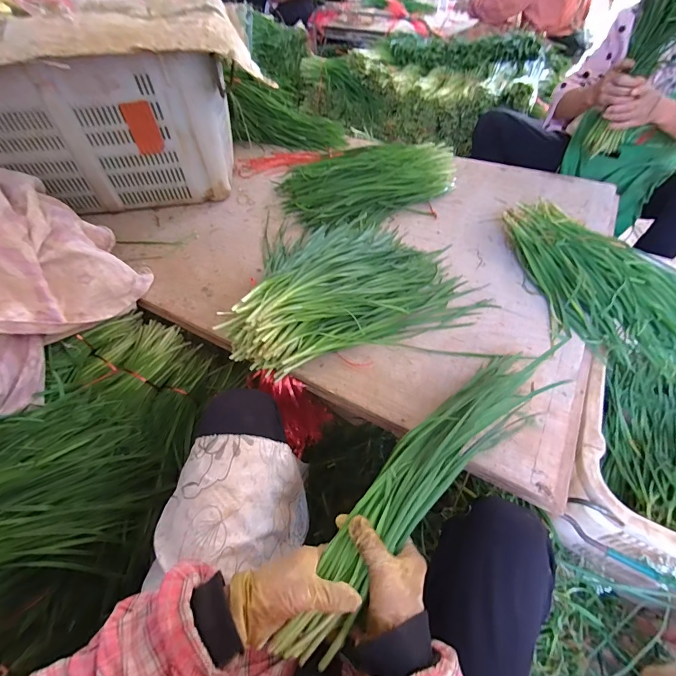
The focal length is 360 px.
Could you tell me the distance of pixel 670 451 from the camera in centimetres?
71.9

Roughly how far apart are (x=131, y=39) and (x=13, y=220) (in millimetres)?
381

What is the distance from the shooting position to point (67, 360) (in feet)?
2.172

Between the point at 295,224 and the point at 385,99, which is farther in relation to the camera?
the point at 385,99

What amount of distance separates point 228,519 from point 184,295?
0.450m

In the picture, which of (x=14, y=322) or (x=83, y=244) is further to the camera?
(x=83, y=244)

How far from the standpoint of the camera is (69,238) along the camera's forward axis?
25.48 inches

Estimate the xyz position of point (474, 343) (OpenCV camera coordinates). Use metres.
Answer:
(0.237, 0.009, 0.626)

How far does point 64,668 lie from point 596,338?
78.6 centimetres

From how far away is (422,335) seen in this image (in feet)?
2.102

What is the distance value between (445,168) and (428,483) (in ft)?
2.694

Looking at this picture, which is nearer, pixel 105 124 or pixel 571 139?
pixel 105 124

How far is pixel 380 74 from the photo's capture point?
1.487 m

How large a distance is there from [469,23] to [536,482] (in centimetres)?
236.0

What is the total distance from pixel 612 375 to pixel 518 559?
61.9 cm

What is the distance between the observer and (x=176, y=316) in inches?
27.19

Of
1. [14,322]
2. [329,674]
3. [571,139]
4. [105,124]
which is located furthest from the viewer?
[571,139]

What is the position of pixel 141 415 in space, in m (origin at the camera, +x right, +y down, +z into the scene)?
(-0.366, 0.145, 0.672)

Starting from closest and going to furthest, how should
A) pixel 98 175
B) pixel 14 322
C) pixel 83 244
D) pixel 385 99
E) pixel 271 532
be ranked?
pixel 271 532
pixel 14 322
pixel 83 244
pixel 98 175
pixel 385 99

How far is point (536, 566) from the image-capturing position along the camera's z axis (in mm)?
402

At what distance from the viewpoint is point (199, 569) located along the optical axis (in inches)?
14.48

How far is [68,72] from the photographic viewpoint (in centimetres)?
67.8

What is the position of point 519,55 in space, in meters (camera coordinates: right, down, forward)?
(0.692, -1.074, 1.376)
